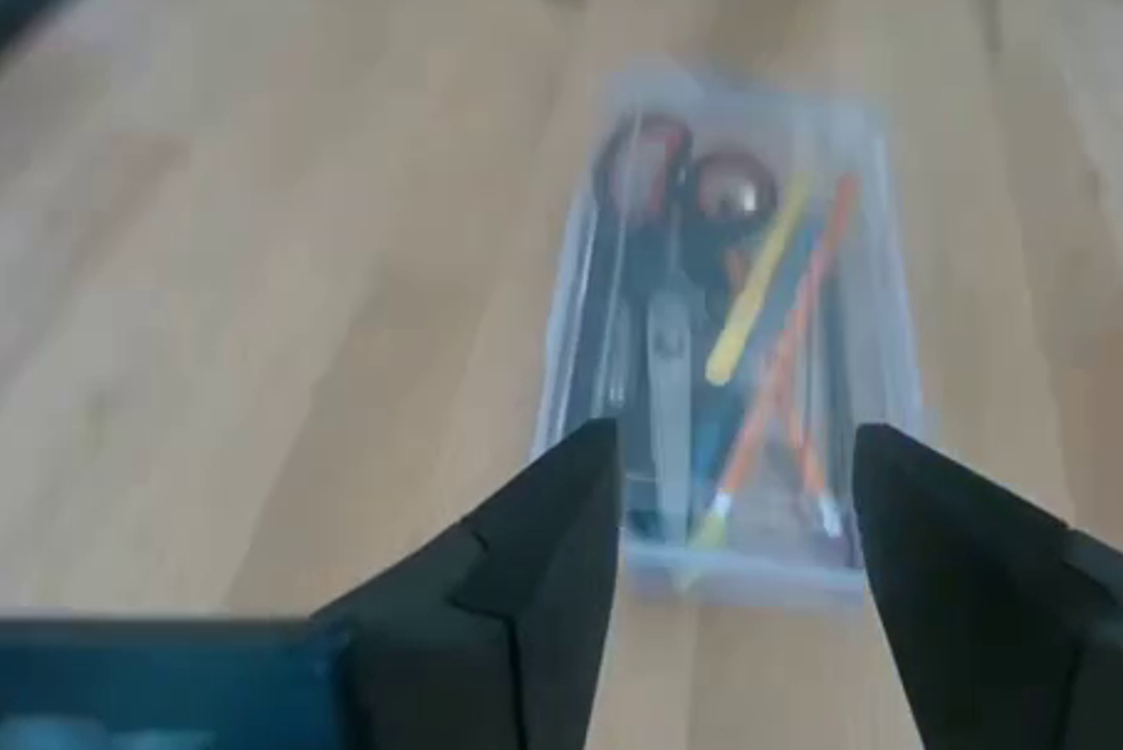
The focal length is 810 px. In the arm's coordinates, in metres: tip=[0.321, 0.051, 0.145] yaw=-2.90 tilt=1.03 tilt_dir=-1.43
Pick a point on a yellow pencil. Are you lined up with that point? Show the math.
Yellow pencil: pixel (755, 288)
Spot straight below the gripper: (616, 740)
Offset right in the image: about 0.053 m
Offset up in the image: about 0.184 m
Image right, in the arm's axes = (cos(yaw), sin(yaw)) = (cos(-2.90), sin(-2.90)) = (-0.971, -0.239)
Image up, in the arm's axes = (-sin(yaw), cos(yaw)) = (0.239, -0.971)
Move = offset right * image right + offset up * image up = 0.053 * (-0.971, -0.239) + 0.184 * (0.239, -0.971) = (-0.007, -0.191) m
Target = tip + move = (0.321, 0.051) + (-0.007, -0.191) = (0.314, -0.140) m
Distance to move = sqrt((-0.007)^2 + (-0.191)^2) = 0.191 m
Lined up (within 0.02 m)? 0.191 >= 0.02, so no
